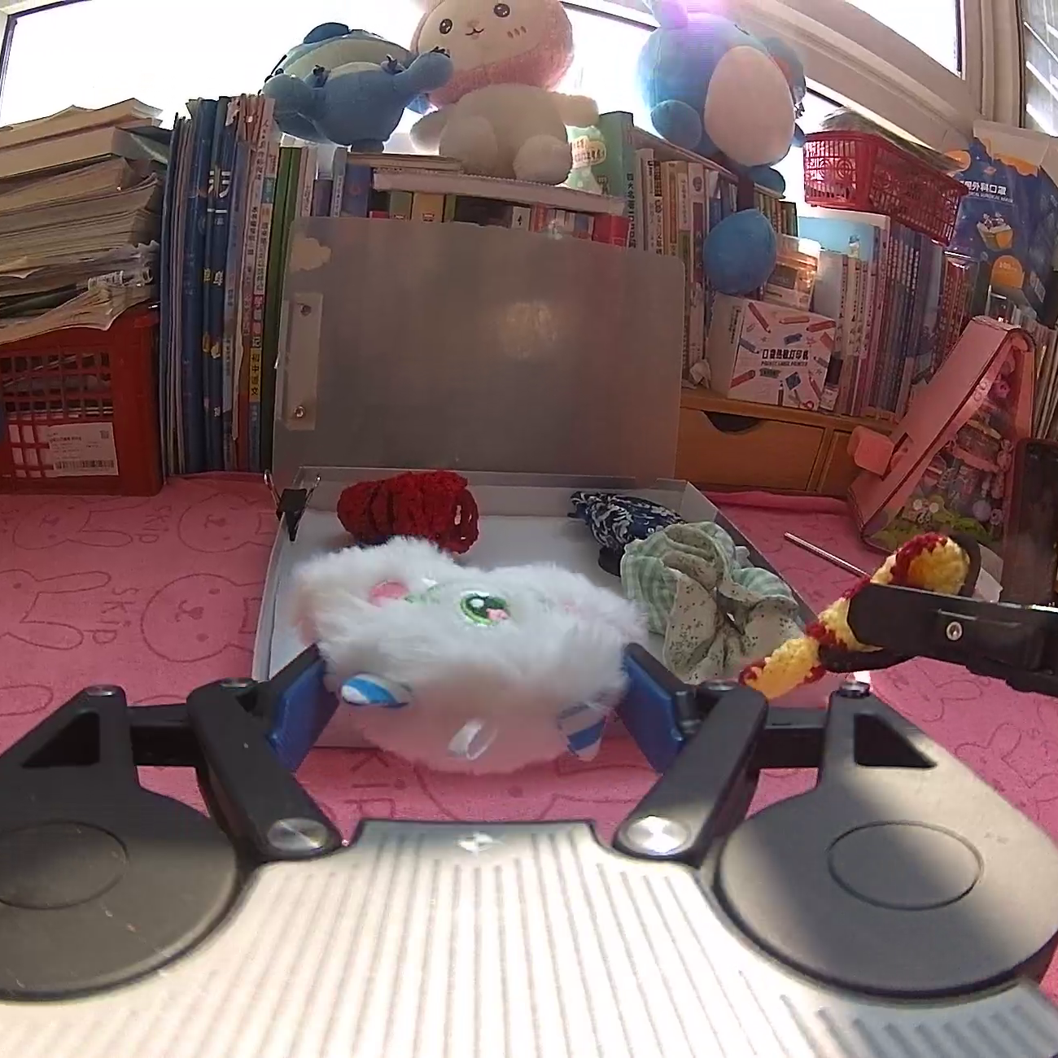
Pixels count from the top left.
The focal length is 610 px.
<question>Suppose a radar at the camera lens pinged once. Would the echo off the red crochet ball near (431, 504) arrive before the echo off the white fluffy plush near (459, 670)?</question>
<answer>No</answer>
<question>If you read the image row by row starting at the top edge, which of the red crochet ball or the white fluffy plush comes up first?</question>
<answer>The red crochet ball</answer>
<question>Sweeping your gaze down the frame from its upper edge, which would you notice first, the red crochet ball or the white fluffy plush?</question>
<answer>The red crochet ball</answer>
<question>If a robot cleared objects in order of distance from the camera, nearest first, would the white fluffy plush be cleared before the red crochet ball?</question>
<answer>Yes</answer>
